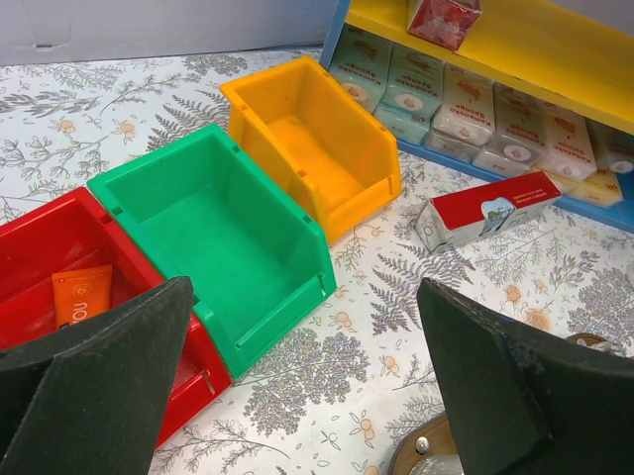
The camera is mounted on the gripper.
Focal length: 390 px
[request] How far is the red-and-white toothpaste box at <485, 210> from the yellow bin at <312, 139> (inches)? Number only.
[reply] 8.5
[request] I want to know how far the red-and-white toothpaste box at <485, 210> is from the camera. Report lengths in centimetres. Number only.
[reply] 42.6
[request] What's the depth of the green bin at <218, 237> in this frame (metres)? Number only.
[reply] 0.375
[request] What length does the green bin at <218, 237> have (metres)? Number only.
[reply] 0.182
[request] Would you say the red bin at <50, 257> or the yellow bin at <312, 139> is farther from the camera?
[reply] yellow bin
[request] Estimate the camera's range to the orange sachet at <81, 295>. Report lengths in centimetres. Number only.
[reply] 30.7
